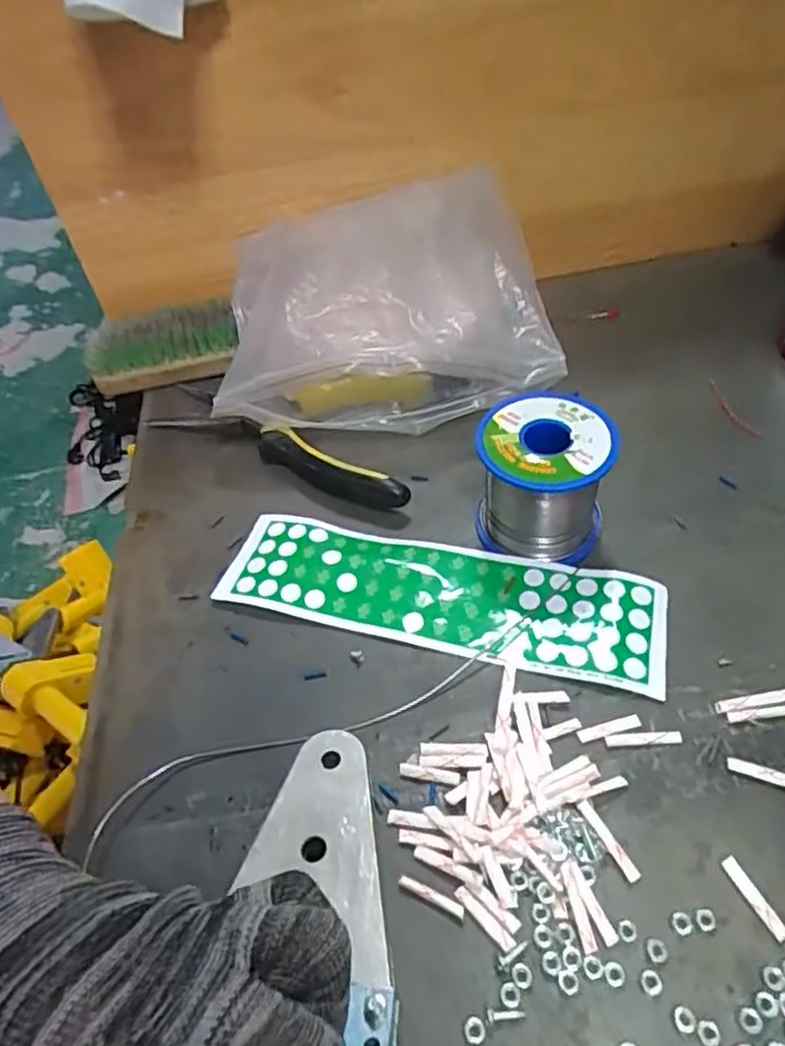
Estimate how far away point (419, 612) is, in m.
0.339
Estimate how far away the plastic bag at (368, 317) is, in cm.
43.2
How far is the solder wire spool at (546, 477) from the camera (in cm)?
34.7
